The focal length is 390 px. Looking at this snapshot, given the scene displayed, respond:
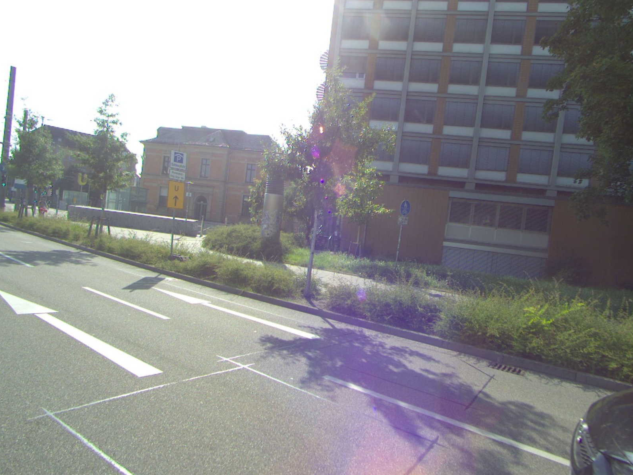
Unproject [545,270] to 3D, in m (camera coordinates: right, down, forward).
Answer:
(12.74, 1.74, 21.11)

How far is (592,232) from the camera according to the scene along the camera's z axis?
21014 millimetres

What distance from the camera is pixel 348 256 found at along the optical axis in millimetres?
19984

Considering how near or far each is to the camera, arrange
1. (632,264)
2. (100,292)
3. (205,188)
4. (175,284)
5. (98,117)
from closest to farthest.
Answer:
(100,292)
(175,284)
(98,117)
(632,264)
(205,188)

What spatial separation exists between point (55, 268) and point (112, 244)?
452 centimetres

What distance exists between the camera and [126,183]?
17.0m

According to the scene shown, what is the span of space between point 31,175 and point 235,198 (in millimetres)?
29687

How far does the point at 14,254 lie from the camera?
11.9m

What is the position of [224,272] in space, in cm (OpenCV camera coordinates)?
(-246, 90, 1063)

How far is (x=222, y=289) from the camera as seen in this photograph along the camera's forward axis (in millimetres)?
10099

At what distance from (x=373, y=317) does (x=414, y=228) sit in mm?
16884

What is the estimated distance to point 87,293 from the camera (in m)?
7.66

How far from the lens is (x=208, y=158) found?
52.6 m

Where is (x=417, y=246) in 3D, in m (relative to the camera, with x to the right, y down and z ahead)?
(6.21, 0.56, 23.68)

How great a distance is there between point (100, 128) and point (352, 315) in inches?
552

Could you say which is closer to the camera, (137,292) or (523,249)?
(137,292)

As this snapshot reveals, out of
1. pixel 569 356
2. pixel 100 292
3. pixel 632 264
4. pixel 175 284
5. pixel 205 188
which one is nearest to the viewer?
pixel 569 356

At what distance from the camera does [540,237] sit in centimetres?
2201

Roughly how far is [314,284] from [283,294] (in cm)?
98

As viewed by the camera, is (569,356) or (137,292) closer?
(569,356)

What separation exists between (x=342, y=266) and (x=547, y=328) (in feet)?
35.3

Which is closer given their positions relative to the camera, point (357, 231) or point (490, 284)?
point (490, 284)

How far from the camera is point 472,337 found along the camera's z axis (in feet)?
23.3
